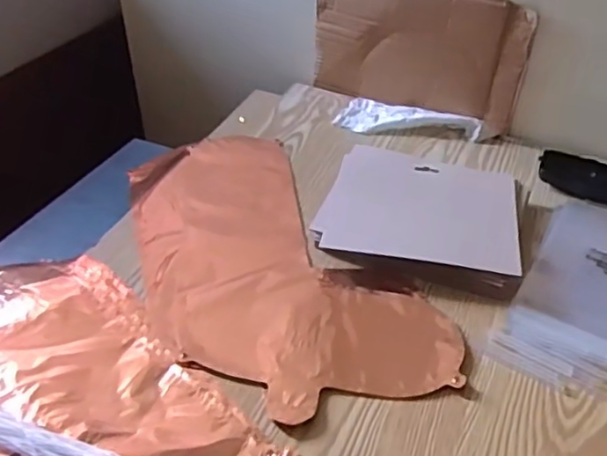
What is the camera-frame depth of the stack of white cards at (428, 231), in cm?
67.4
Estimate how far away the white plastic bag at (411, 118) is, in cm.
82.2
